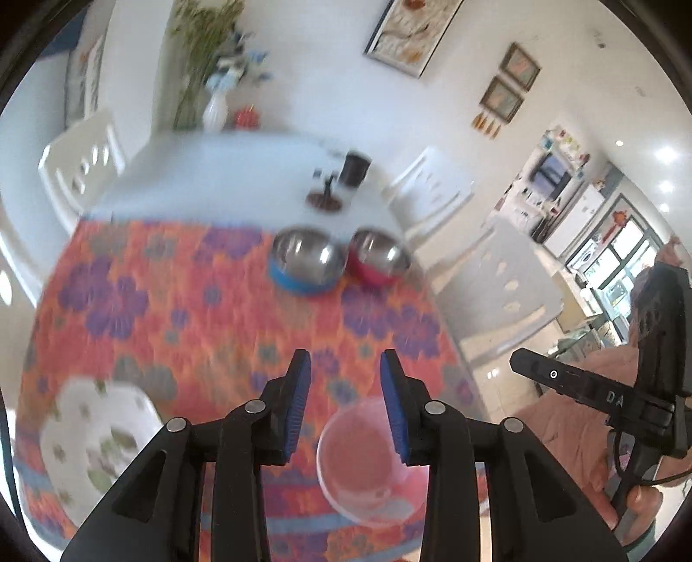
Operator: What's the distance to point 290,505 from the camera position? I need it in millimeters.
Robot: The camera is 216 millimeters from point 290,505.
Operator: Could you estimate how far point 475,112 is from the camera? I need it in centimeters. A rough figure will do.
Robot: Close to 96 centimeters.
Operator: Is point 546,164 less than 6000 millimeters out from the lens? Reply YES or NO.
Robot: YES
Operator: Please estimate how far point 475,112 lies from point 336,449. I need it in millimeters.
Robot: Around 1406 millimeters, point to point.
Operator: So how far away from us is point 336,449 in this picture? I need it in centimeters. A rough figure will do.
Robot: Close to 28 centimeters.
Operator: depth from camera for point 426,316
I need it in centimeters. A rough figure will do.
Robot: 48 centimeters.
